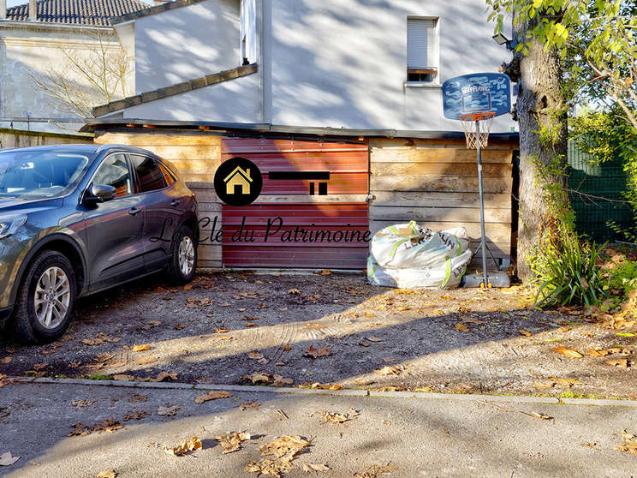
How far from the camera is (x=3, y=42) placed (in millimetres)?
33218

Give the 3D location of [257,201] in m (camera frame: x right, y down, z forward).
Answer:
(-0.94, -0.57, 9.13)

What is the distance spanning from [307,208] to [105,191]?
4.06 meters

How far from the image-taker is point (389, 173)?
911 centimetres

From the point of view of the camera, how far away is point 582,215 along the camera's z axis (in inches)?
532

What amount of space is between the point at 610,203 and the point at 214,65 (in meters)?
10.6

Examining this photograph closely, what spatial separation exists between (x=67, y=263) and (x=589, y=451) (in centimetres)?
426

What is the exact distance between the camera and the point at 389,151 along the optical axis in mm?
9055

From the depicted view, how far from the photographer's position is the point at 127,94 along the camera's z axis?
2794 cm

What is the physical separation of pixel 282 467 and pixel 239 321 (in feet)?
10.2

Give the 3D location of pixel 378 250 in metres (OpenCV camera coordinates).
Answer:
(0.79, 0.14, 8.28)

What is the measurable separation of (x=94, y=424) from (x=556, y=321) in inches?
187

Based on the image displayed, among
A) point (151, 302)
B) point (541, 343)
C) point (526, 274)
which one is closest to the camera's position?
point (541, 343)

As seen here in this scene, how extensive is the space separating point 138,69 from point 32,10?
79.9 feet

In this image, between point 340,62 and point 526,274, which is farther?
point 340,62

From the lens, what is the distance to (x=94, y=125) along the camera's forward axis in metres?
8.56

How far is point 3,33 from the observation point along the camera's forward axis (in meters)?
33.1

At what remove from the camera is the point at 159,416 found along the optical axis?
370cm

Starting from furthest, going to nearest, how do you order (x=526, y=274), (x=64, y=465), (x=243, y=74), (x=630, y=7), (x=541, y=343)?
(x=243, y=74)
(x=630, y=7)
(x=526, y=274)
(x=541, y=343)
(x=64, y=465)

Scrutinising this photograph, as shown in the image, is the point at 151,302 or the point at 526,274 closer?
the point at 151,302

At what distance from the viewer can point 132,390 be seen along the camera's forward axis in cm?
416

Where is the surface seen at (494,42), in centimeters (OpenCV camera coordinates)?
(429, -485, 1506)
